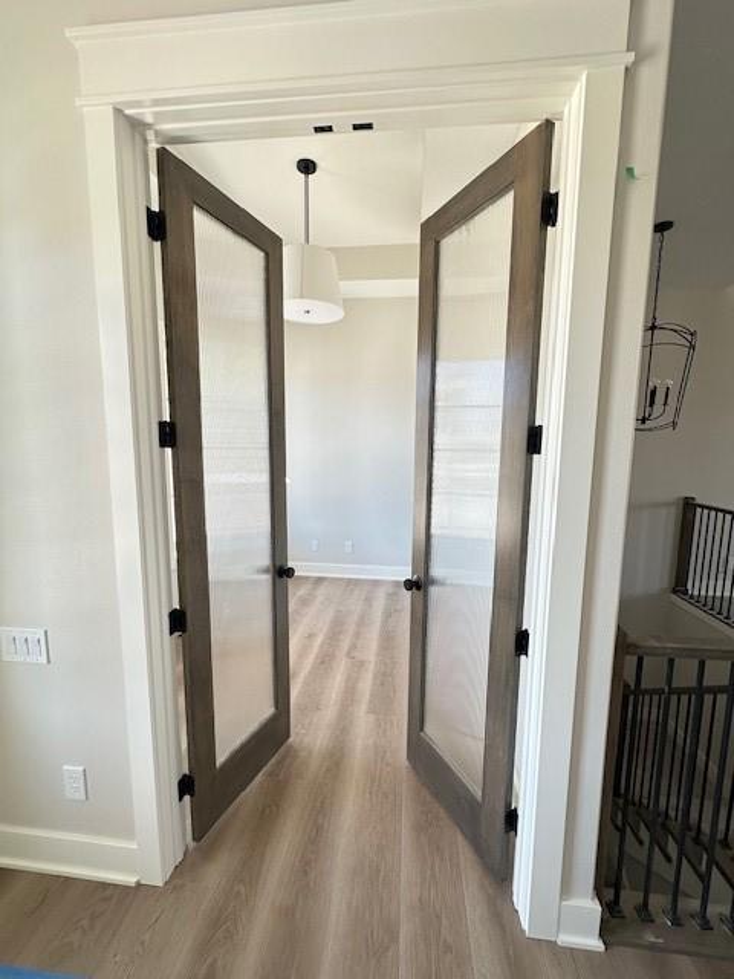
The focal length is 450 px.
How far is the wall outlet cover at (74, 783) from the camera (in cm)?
157.5
